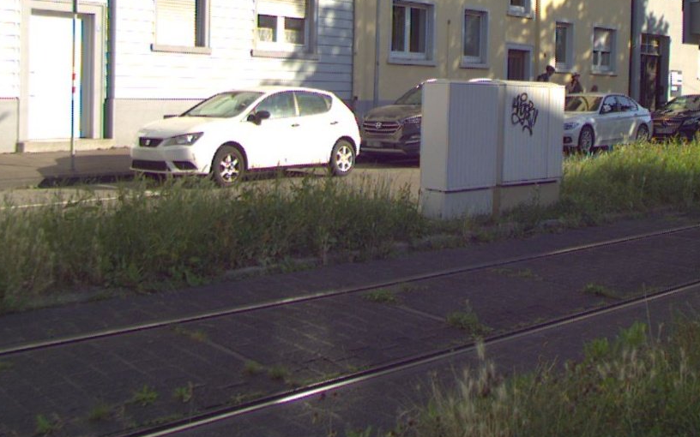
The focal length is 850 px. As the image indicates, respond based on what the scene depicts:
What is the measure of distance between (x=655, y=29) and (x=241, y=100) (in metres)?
23.0

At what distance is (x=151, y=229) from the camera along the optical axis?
22.2 ft

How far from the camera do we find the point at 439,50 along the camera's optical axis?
72.9ft

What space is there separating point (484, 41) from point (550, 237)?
16.0 m

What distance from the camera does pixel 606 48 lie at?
1162 inches

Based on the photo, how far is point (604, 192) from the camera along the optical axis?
10.4m

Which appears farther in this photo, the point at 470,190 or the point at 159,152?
the point at 159,152

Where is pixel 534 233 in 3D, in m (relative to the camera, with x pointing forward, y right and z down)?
(8.91, 1.92, 0.14)

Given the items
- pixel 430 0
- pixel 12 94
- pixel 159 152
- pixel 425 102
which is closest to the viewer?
pixel 425 102

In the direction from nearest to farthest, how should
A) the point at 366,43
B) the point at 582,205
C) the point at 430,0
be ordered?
1. the point at 582,205
2. the point at 366,43
3. the point at 430,0

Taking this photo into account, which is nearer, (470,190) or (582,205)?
(470,190)

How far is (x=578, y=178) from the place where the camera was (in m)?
10.6

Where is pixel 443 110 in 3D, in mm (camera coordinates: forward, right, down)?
(8567, 960, -1057)

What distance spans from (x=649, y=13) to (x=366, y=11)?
15009mm

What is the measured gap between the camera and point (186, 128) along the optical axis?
11.9 m

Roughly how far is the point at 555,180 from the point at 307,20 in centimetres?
969

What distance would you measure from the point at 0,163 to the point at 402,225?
25.3 feet

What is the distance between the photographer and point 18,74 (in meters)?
14.5

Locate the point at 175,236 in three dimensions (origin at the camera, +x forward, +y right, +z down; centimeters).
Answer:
(673, -136, 12)

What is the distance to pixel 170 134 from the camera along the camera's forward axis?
1191cm

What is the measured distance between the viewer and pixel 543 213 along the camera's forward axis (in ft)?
29.5

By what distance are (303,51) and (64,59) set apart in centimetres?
553

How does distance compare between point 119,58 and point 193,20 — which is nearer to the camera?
point 119,58
